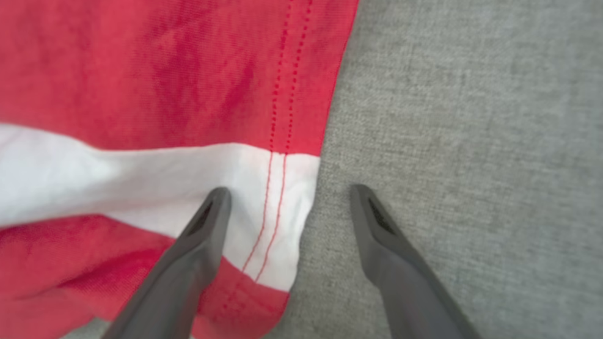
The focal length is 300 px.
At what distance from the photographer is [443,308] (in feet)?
0.208

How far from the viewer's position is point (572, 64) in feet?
0.252

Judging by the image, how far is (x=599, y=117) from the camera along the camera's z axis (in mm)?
75

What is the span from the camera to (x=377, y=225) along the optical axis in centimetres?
8.5

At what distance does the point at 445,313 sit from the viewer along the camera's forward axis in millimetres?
62

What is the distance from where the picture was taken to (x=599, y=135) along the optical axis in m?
0.075
